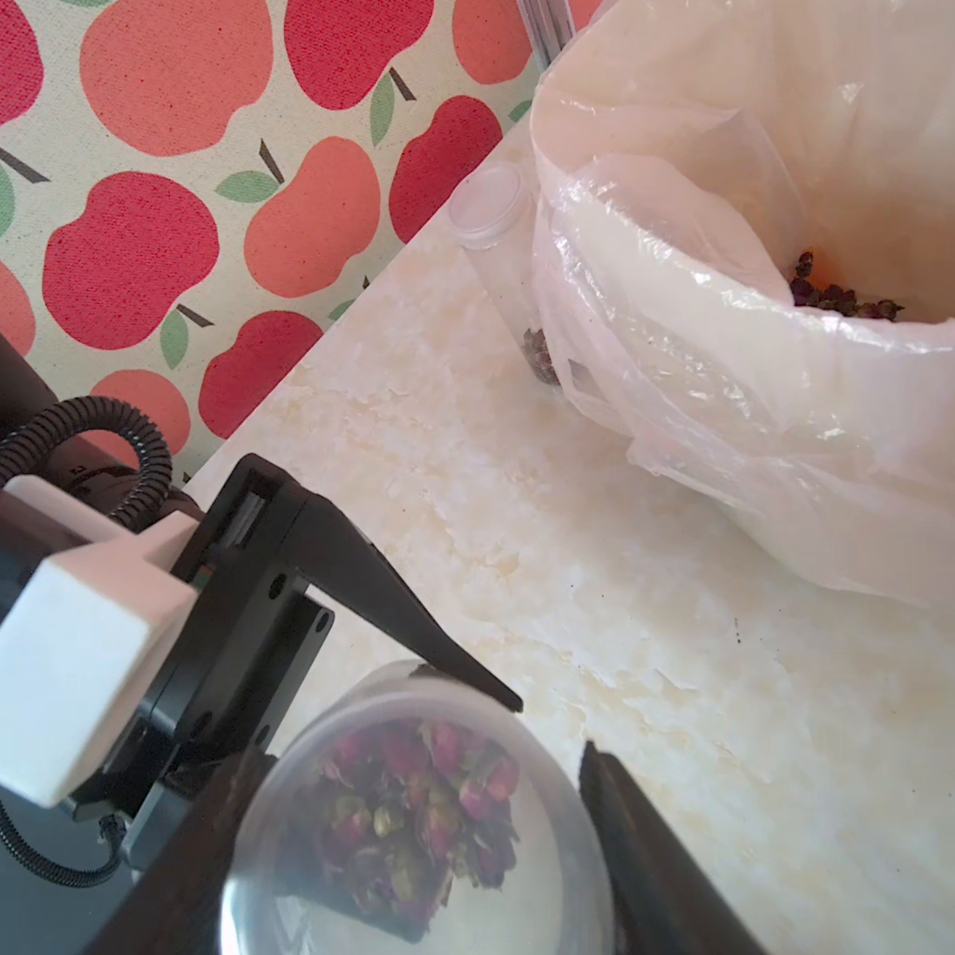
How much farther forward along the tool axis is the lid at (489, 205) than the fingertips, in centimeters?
approx. 34.2 cm

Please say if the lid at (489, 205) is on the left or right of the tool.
right

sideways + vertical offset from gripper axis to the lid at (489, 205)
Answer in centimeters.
4.4 cm right; 5.5 cm up

